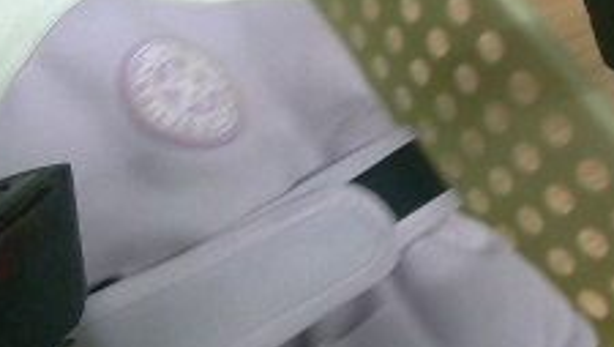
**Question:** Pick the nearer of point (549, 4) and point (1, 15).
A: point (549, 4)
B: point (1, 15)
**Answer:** B: point (1, 15)

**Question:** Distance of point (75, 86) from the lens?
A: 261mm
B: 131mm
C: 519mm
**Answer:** B: 131mm

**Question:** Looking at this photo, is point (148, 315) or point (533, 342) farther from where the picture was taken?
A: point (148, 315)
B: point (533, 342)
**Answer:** B: point (533, 342)

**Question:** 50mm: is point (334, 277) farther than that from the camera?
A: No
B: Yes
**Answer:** B: Yes

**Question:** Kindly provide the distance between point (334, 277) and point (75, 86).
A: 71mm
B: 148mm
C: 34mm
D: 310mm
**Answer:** A: 71mm

